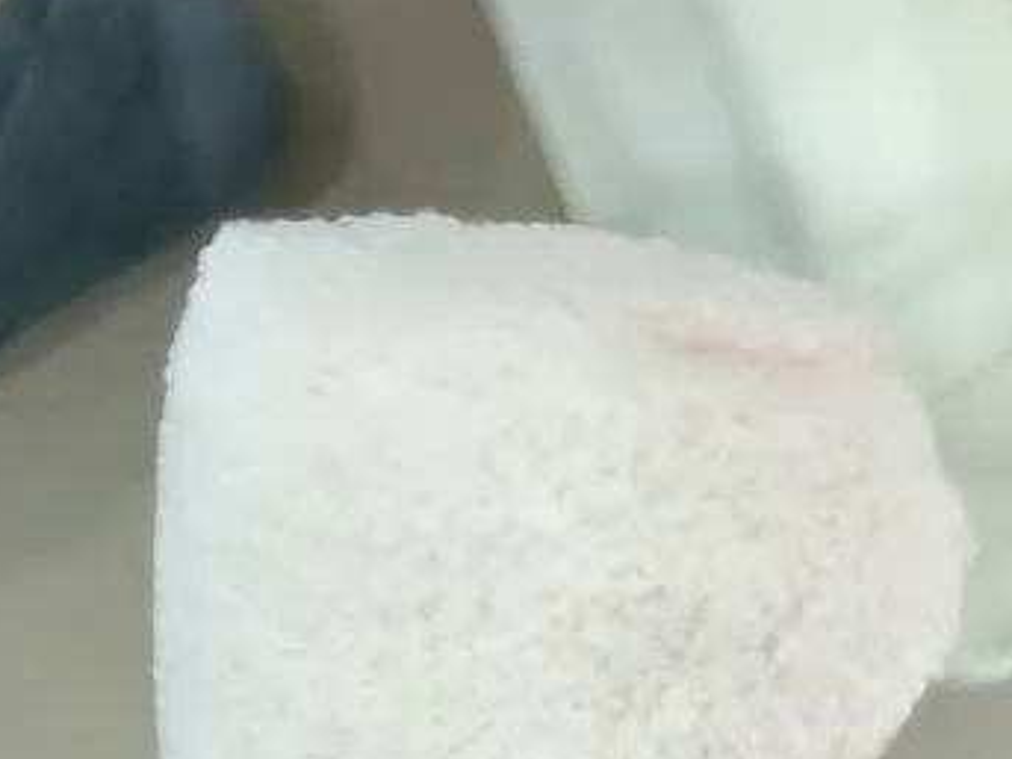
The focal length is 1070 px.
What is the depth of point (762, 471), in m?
0.08
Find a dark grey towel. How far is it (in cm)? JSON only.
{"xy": [66, 134], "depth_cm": 21.9}
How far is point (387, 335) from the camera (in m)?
0.08
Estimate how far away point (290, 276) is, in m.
0.08
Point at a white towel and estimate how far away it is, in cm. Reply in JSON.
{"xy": [565, 536], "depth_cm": 7.8}
